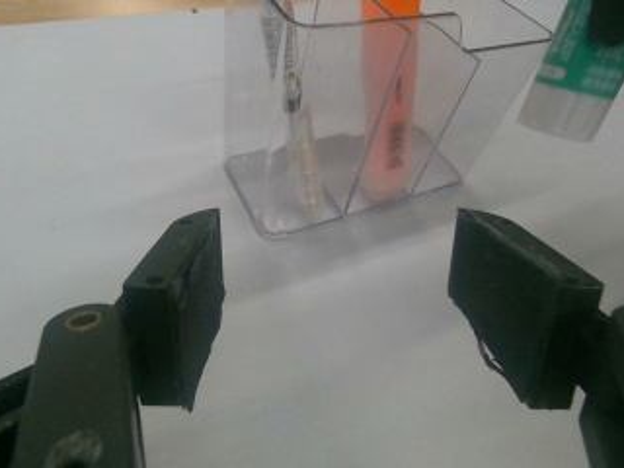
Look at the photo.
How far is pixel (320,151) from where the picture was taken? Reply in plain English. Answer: Roughly 16.3 cm from the viewpoint.
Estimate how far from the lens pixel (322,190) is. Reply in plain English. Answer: That's 18.5 cm.
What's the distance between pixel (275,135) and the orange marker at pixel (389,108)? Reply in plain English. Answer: Around 4.5 cm, point to point.
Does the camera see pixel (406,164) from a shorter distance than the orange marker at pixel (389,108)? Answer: nope
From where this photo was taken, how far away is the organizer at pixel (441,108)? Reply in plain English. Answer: The camera is 17.8 cm from the organizer at pixel (441,108).
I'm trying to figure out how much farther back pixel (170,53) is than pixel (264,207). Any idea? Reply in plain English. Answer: It's 9.8 cm deeper.
